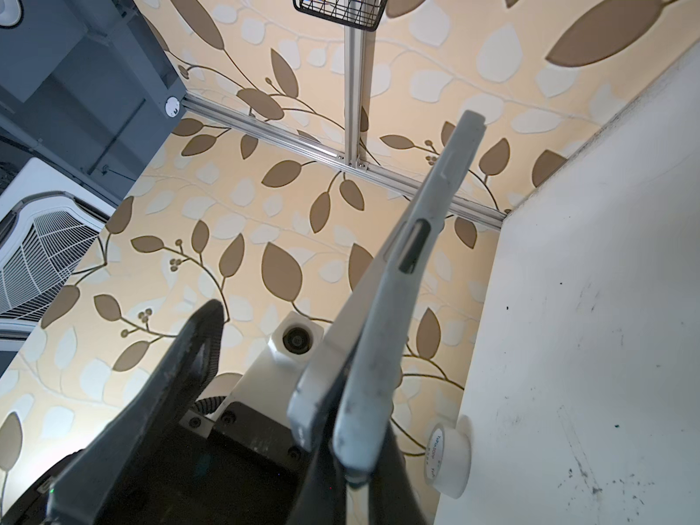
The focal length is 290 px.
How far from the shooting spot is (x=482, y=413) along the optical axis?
1.626ft

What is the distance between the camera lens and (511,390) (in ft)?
1.433

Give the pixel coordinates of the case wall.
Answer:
[384, 327]

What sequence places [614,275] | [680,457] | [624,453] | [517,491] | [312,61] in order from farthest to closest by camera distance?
[312,61] > [517,491] > [614,275] > [624,453] > [680,457]

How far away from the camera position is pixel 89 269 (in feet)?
2.430

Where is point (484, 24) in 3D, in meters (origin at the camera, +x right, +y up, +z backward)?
(0.191, 0.319, -0.408)

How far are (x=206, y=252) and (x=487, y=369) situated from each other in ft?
2.251

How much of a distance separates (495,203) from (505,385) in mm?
442

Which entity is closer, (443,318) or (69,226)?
(443,318)

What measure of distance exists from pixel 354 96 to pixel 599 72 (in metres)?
0.396

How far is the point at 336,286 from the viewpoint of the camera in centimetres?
73.5

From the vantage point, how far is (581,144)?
0.504 m

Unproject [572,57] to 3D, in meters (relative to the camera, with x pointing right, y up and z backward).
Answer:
(0.313, 0.271, -0.399)

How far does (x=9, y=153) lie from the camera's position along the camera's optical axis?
5.503 feet

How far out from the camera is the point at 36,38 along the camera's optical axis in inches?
62.66

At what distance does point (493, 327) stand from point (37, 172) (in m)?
2.264

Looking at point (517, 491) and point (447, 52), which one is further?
point (447, 52)

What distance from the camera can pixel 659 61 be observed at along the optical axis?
1.192 ft
